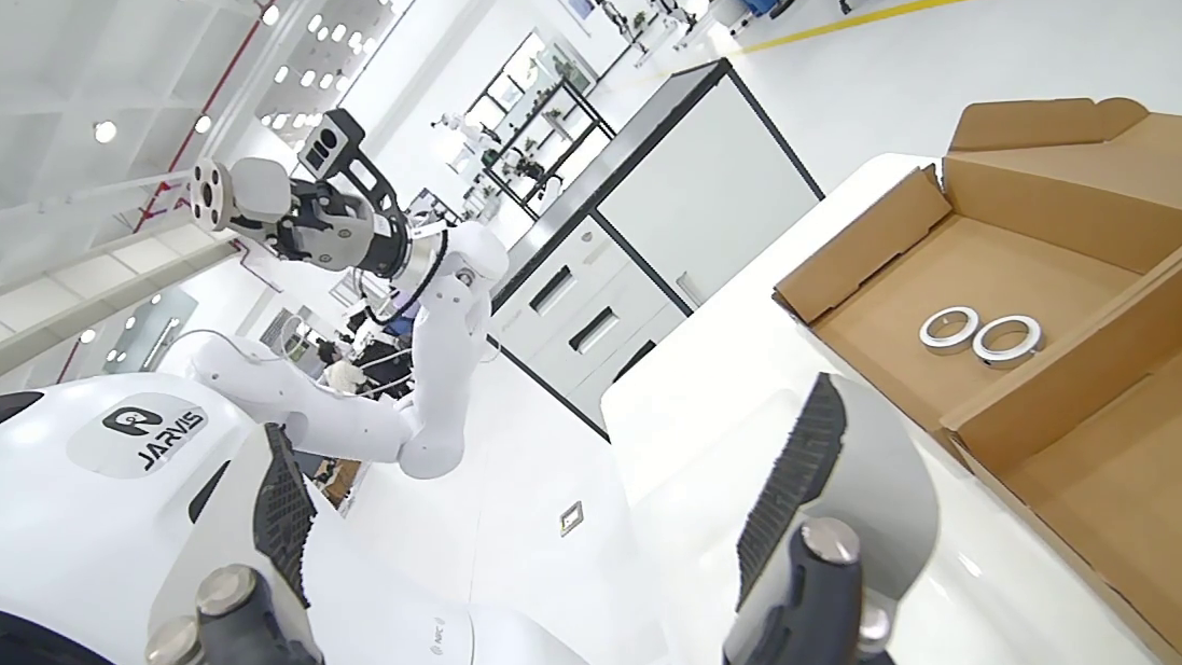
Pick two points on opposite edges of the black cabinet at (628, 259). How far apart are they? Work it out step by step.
Real size ≈ 71.9 cm
Opposite edges: (523, 370), (767, 115)
Apparent size = √((767 − 523)² + (370 − 115)²) = 353 px
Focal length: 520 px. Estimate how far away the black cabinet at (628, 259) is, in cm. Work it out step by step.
Depth = focal length × real size / apparent size = 520 × 71.9 / 353 = 105.9 cm
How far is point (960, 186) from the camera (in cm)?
53.6
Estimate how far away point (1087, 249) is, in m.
0.405
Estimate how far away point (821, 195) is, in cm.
105.0
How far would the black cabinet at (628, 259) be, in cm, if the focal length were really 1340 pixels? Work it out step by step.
Depth = focal length × real size / apparent size = 1340 × 71.9 / 353 = 272.9 cm
